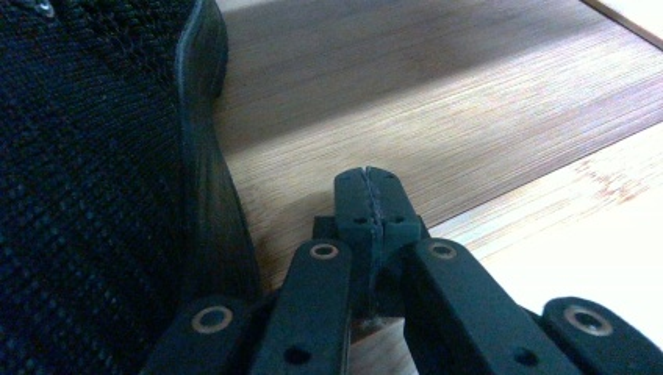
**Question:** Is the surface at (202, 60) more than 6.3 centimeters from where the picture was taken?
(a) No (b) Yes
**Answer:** b

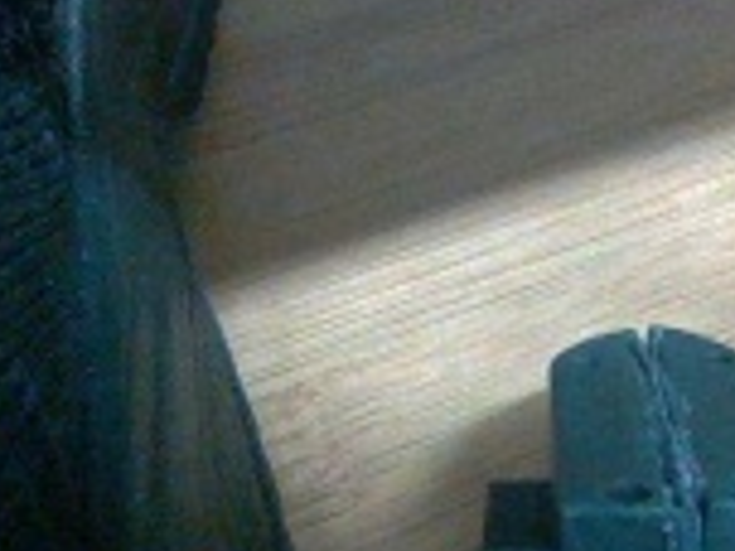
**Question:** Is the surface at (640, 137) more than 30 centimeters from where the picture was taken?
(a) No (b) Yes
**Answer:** a

